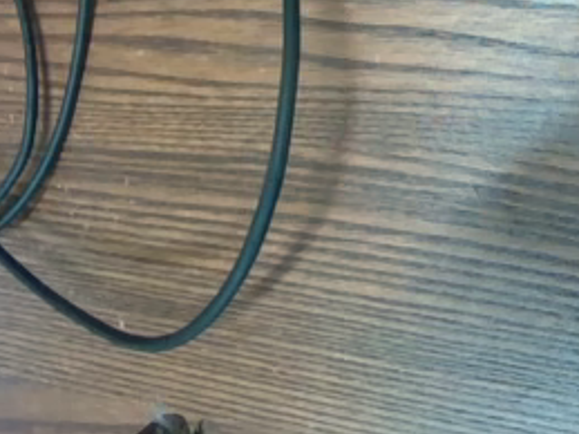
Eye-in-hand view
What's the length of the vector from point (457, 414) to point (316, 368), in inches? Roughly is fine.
2 inches
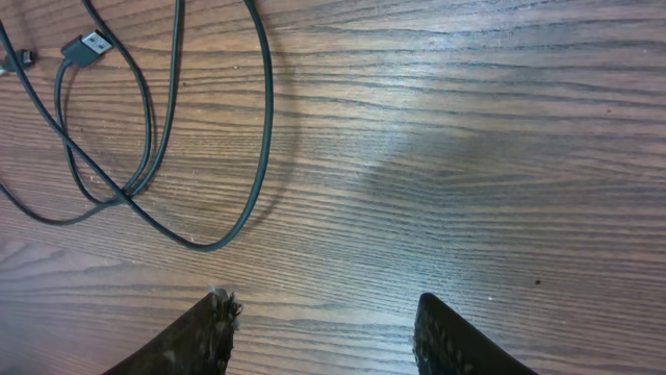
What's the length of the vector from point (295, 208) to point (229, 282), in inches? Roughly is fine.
3 inches
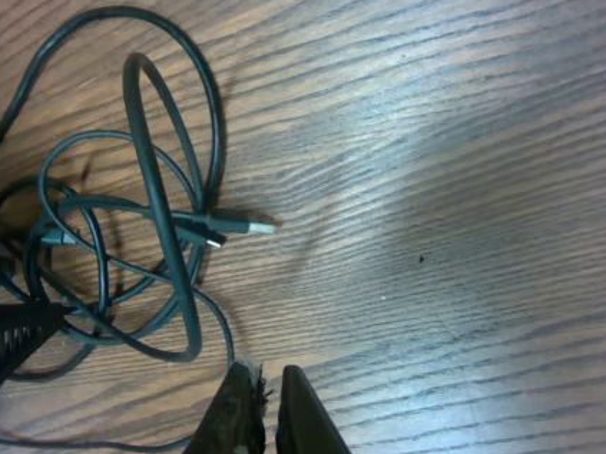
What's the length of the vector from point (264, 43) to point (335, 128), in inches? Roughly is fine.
2 inches
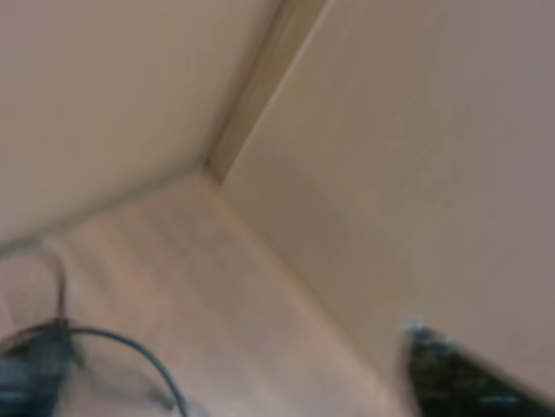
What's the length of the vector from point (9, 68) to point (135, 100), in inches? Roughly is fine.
6 inches
